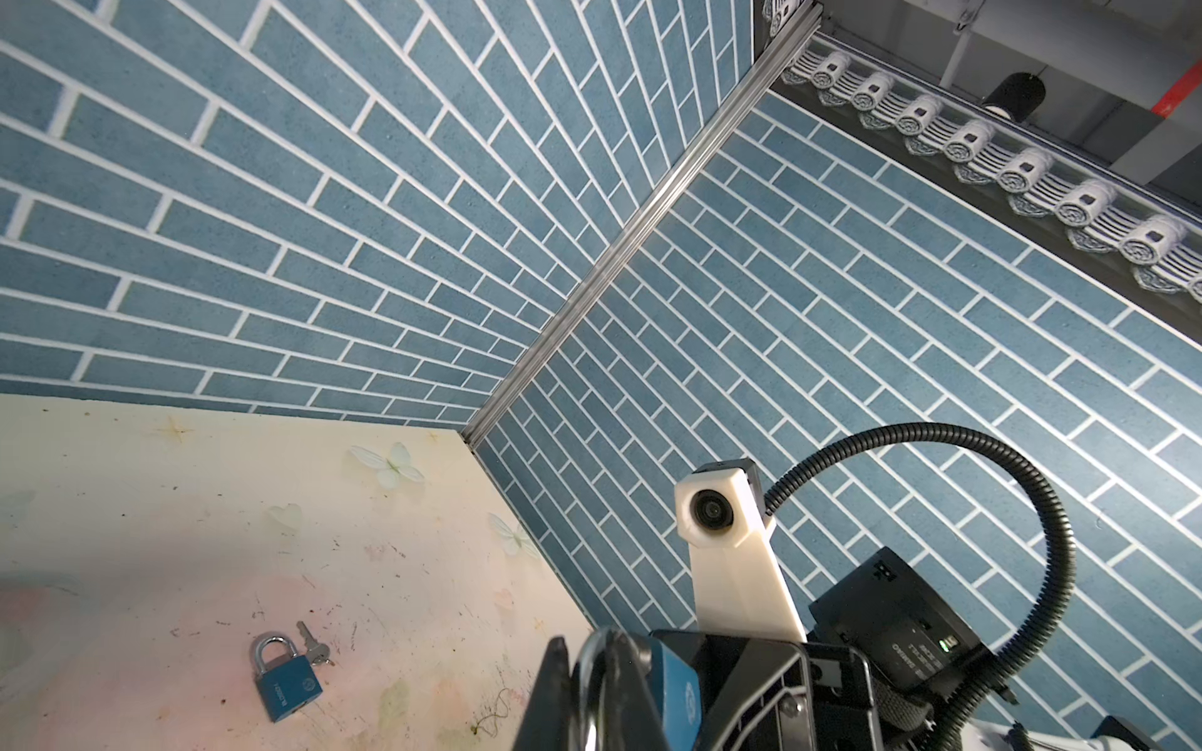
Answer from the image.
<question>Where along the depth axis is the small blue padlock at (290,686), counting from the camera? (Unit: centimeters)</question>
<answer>approx. 34.3 cm</answer>
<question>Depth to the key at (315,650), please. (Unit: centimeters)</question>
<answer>approx. 38.7 cm</answer>
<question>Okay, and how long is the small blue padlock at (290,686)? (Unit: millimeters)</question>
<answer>approx. 67 mm</answer>
